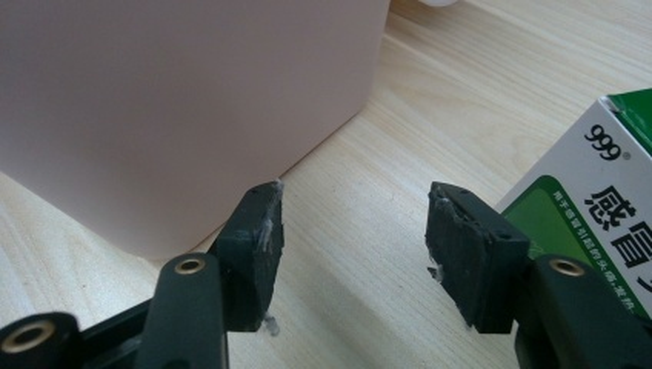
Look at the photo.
what depth is the pink wall at (x=176, y=99) at
Measure in centimetres. A rough figure will do. Format: JSON
Answer:
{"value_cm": 9}
